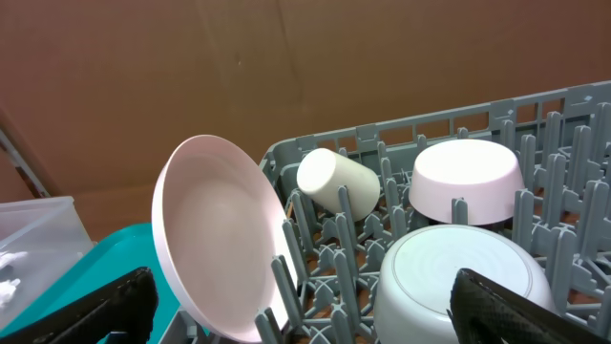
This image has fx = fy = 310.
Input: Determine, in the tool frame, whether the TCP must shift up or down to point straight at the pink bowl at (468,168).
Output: down
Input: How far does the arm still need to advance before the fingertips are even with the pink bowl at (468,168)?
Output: around 20.6cm
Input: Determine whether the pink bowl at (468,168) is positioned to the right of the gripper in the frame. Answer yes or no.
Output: yes
